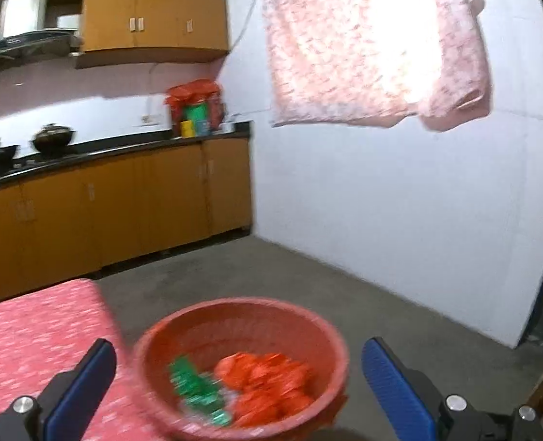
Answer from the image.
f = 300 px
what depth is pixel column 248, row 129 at 2104 millimeters
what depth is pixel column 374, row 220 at 1446 millimeters
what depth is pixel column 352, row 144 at 1451 millimeters
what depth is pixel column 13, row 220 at 1192 millimeters
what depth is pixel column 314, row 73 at 1521 millimeters
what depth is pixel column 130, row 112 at 2027 millimeters
